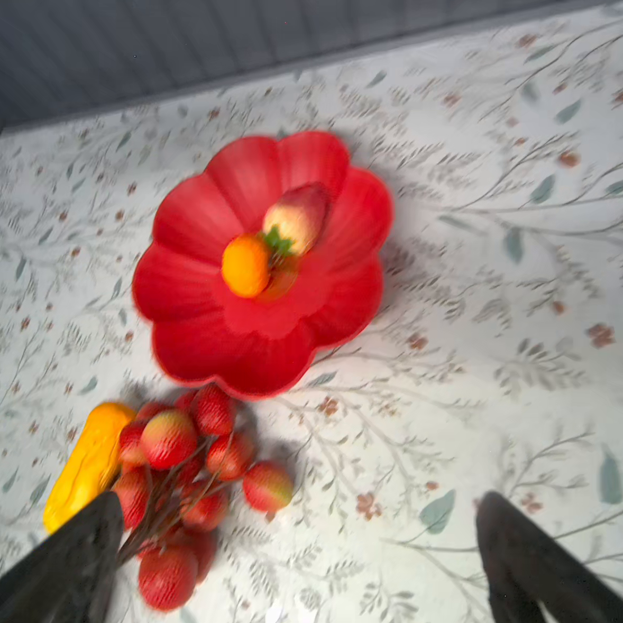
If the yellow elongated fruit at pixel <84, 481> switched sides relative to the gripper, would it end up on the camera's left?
No.
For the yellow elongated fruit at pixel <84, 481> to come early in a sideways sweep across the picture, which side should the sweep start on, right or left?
Left.
